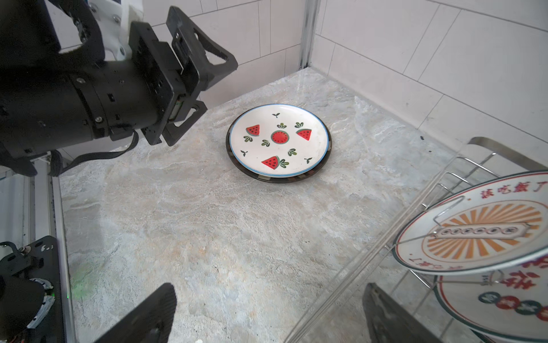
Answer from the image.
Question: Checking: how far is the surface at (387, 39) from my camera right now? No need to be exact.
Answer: The surface at (387, 39) sits about 0.45 meters away.

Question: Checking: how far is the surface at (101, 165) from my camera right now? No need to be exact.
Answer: The surface at (101, 165) sits about 0.41 meters away.

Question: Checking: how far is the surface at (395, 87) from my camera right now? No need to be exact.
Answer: The surface at (395, 87) sits about 0.48 meters away.

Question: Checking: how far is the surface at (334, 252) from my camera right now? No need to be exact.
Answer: The surface at (334, 252) sits about 0.31 meters away.

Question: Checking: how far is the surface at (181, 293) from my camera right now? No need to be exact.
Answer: The surface at (181, 293) sits about 0.28 meters away.

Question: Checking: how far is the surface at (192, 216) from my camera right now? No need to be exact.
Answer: The surface at (192, 216) sits about 0.34 meters away.

